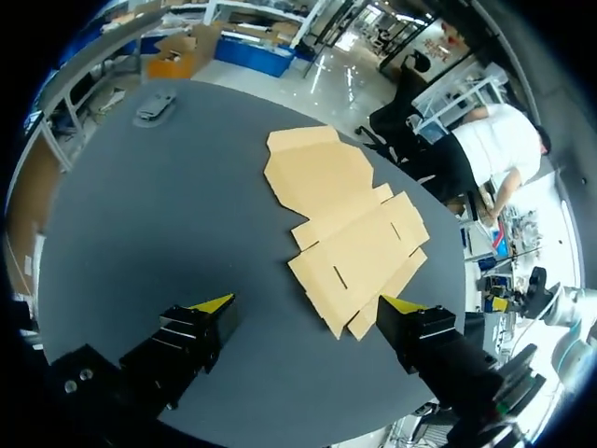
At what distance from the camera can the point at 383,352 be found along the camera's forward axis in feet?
1.041

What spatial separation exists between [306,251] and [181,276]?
7.44 inches

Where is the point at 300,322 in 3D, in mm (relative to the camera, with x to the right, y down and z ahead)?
(-9, 135, 269)

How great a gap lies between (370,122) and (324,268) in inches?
60.01

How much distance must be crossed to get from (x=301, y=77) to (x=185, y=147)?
2136 millimetres

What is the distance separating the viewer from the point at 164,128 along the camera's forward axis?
250 millimetres

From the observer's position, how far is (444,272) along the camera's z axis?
0.498m

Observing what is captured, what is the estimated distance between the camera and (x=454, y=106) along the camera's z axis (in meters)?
1.719

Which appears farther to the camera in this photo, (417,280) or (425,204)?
(425,204)

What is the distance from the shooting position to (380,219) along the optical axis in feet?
1.344

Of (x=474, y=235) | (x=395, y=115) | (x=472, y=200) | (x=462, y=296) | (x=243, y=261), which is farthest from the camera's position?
(x=474, y=235)

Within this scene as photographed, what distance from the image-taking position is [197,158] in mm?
268

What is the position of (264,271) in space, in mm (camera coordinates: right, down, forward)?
(-60, 57, 269)

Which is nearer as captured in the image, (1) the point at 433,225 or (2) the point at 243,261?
(2) the point at 243,261

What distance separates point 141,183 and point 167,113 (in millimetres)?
162

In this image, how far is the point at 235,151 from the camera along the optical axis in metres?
0.303

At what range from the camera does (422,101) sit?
216.0 centimetres

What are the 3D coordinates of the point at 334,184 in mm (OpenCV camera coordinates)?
(54, -91, 378)

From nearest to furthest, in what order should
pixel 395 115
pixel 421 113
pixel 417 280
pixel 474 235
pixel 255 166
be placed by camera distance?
pixel 255 166 < pixel 417 280 < pixel 395 115 < pixel 421 113 < pixel 474 235

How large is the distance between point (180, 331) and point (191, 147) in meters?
0.309

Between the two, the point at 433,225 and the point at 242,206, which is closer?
the point at 242,206

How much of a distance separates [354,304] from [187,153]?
15.08 inches

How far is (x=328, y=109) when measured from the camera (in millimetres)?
1684
